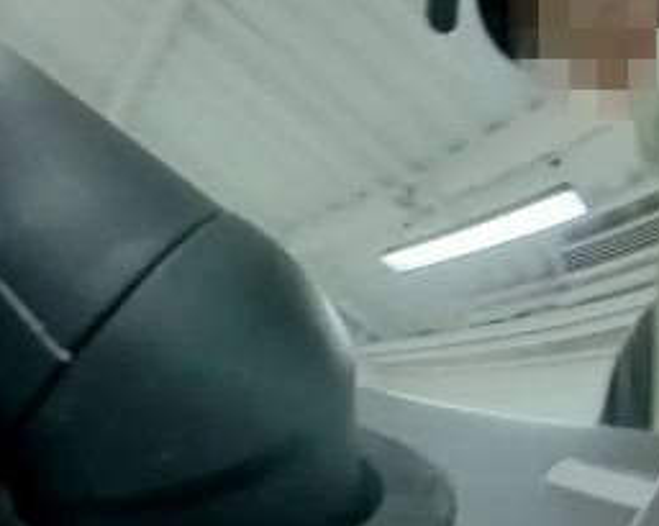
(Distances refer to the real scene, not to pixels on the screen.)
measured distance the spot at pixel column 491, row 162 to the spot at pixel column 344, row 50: 3.1 feet
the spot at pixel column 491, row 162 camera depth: 6.8 feet
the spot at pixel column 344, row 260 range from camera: 10.9 feet
